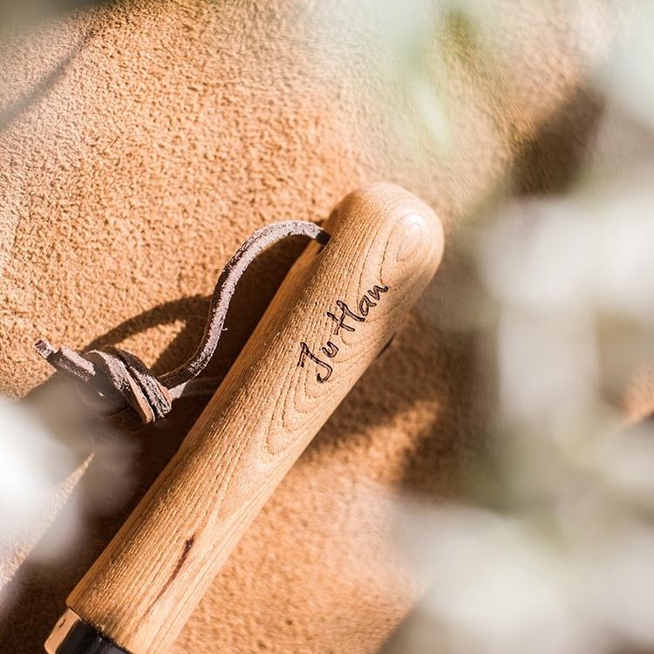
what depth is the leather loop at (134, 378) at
That's 26.9 cm.
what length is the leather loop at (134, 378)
Best guess, 7.3 cm.
